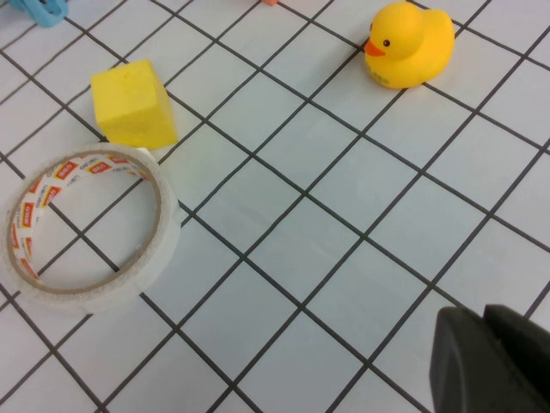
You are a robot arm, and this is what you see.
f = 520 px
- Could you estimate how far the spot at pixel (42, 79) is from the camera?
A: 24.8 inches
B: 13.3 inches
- B
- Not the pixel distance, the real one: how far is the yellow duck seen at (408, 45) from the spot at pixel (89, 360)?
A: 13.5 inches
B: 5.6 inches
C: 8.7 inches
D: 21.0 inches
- C
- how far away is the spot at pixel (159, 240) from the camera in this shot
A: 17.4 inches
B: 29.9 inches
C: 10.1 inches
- C
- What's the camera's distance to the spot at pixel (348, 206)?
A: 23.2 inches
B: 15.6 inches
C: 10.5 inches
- C
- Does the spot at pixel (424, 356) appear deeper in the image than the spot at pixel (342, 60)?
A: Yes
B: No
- B
